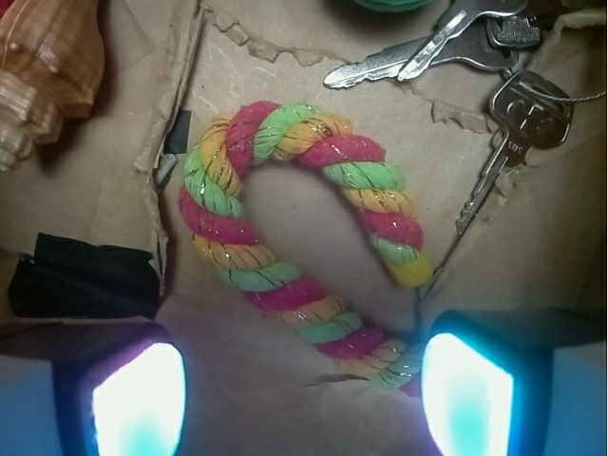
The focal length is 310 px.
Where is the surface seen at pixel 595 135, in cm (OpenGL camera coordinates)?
(10.6, 3.4, -9.6)

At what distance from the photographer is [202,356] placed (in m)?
0.115

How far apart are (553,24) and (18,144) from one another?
165 mm

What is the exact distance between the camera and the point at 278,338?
0.113m

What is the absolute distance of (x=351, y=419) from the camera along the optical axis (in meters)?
0.117

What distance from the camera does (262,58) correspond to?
0.097 m

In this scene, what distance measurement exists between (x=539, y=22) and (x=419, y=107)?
0.048 meters

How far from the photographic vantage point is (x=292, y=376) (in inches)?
4.53

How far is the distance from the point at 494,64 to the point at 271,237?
9.2 cm

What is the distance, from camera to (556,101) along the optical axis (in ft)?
0.309

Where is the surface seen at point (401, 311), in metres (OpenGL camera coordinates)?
(0.041, -0.028, -0.112)

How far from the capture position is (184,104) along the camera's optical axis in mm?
99

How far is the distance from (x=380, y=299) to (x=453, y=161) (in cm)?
5.4

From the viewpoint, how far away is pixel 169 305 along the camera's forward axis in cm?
11.2

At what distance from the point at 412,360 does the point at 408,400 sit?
0.066 ft

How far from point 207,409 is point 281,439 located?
0.103 ft

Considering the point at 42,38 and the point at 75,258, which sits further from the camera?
the point at 75,258

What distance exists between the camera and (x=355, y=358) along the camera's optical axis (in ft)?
0.349

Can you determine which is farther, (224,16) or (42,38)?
(224,16)

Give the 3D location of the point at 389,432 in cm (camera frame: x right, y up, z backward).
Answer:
(3.9, -7.8, -11.7)
